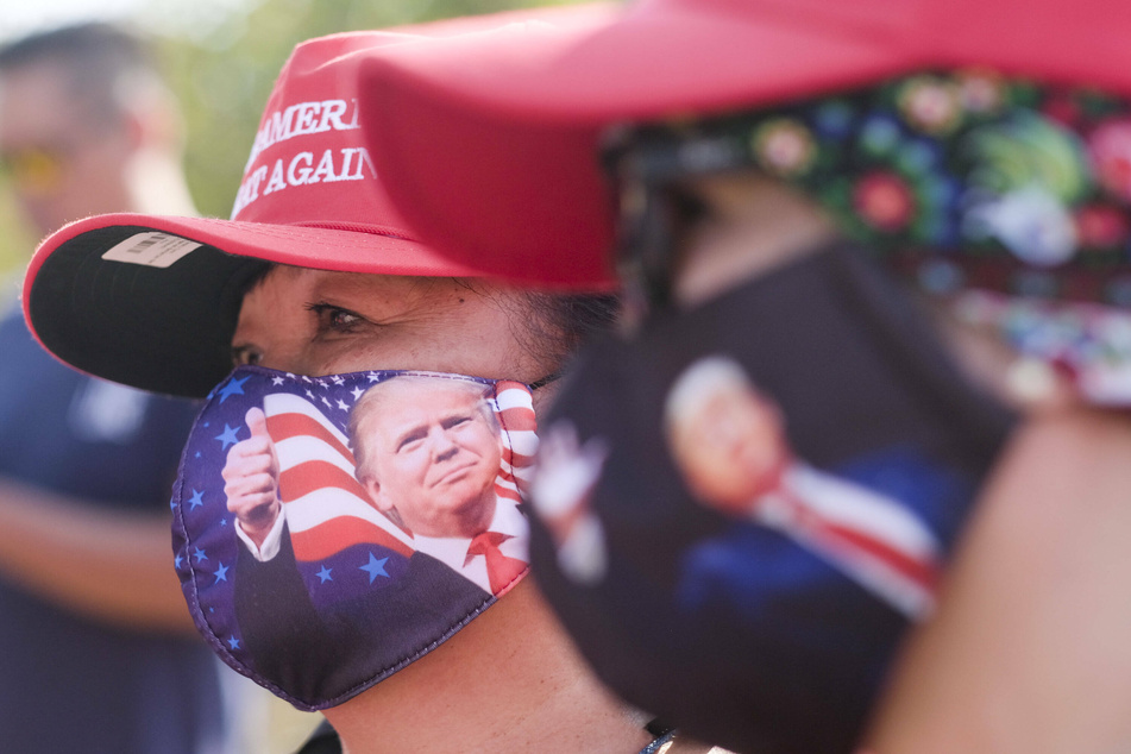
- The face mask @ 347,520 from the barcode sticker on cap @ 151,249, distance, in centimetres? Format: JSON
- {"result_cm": 14.1}
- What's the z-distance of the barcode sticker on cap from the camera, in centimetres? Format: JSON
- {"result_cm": 60.0}
